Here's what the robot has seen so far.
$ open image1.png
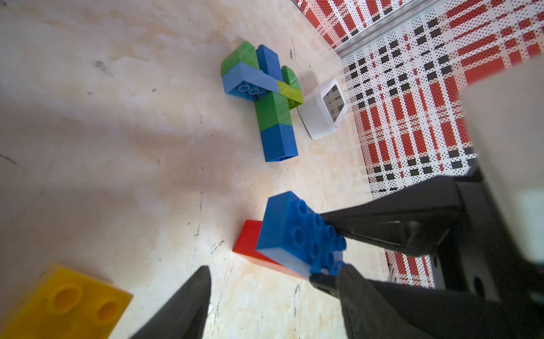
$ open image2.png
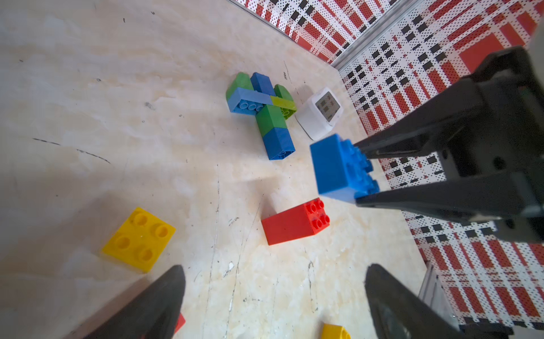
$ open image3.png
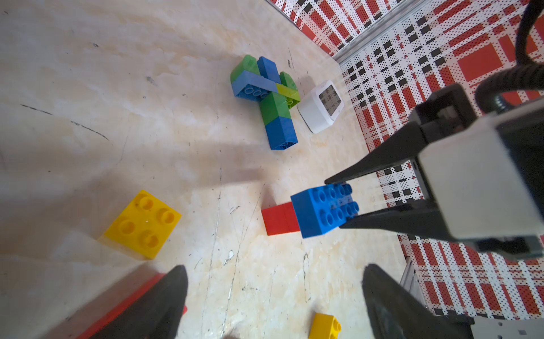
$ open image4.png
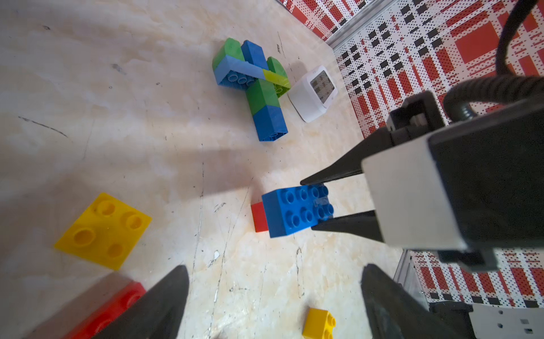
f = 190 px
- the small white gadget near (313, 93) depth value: 354 millimeters
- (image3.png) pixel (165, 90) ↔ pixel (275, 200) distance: 182 millimeters
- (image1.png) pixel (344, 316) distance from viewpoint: 90 millimeters
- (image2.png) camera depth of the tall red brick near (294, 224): 211 millimeters
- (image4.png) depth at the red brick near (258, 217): 228 millimeters
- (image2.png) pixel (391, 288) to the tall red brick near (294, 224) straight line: 137 millimeters
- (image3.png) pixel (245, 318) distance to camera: 191 millimeters
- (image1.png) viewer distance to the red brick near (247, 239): 184 millimeters
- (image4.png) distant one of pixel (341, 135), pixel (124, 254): Pixel (341, 135)
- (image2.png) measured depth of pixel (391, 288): 77 millimeters
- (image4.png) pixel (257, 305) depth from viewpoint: 203 millimeters
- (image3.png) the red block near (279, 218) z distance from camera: 232 millimeters
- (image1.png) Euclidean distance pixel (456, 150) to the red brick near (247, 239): 657 millimeters
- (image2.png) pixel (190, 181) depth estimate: 209 millimeters
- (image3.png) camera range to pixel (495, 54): 505 millimeters
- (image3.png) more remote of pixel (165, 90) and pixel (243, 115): Pixel (243, 115)
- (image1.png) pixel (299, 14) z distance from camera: 458 millimeters
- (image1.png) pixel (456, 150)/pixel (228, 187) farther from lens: Pixel (456, 150)
